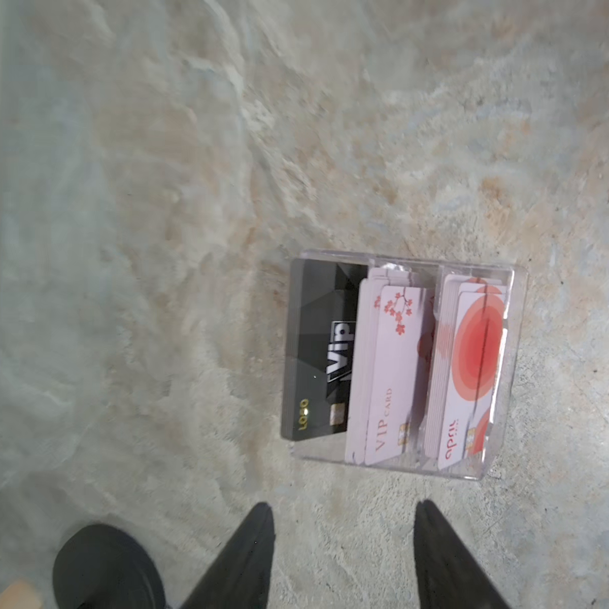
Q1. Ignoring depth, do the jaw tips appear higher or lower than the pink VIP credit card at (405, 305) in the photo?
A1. Lower

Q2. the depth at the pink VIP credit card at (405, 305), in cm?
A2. 16.4 centimeters

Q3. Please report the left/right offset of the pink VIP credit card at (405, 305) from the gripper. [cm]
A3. Right by 2.9 centimeters

